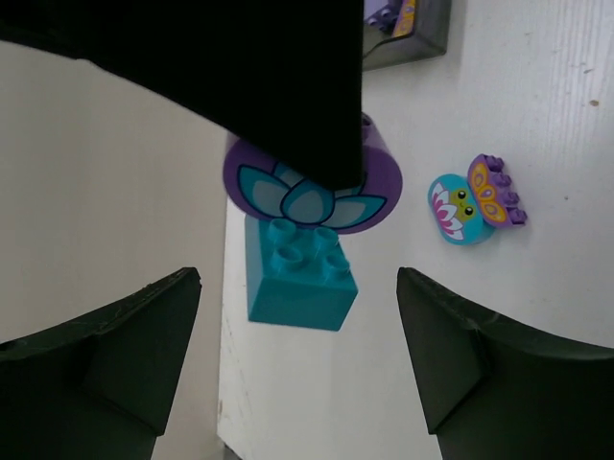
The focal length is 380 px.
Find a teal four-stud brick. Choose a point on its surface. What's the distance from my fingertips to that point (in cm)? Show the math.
Where the fingertips would meet: at (294, 276), depth ≈ 14.9 cm
Teal four-stud brick: at (301, 285), depth ≈ 11.2 cm
Ahead = object depth − fingertip depth = 11.2 − 14.9 = -3.7 cm
Right of the fingertips ≈ 0.3 cm
Down from the fingertips ≈ -0.1 cm
Total distance = √(ahead² + right² + down²) = √((-3.7)² + 0.3² + (-0.1)²) = 3.7 cm
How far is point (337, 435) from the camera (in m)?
0.46
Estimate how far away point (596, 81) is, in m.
0.27
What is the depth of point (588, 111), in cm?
27.3
